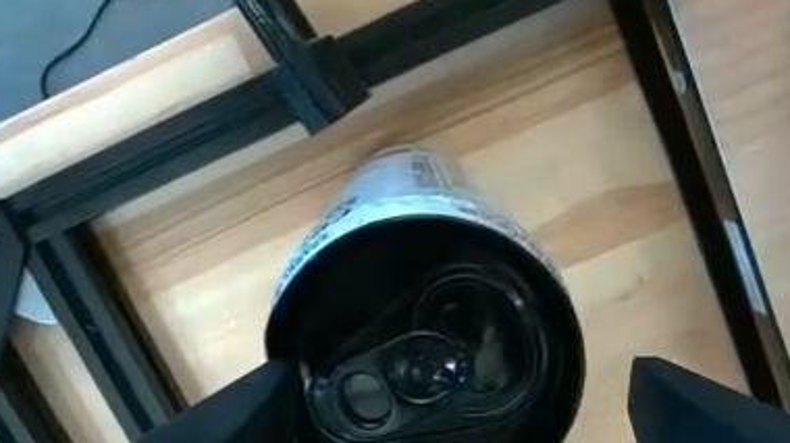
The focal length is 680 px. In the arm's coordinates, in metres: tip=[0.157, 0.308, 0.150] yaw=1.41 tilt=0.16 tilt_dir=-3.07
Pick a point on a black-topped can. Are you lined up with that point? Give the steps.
Black-topped can: at (425, 321)
Going straight down, the gripper lands at: (470, 389)
Gap right in the picture ~ -0.007 m
Gap up in the picture ~ 0.011 m
Picture right, in the arm's axes = (cos(yaw), sin(yaw)) = (cos(1.41), sin(1.41)) = (0.160, 0.987)
Picture up, in the arm's axes = (-sin(yaw), cos(yaw)) = (-0.987, 0.160)
Move = gap right * picture right + gap up * picture up = -0.007 * (0.160, 0.987) + 0.011 * (-0.987, 0.160) = (-0.012, -0.005) m
Target = tip + move = (0.157, 0.308) + (-0.012, -0.005) = (0.145, 0.303) m
Distance to move = sqrt((-0.012)**2 + (-0.005)**2) = 0.013 m
Lined up (within 0.02 m)? 0.013 < 0.02, so yes
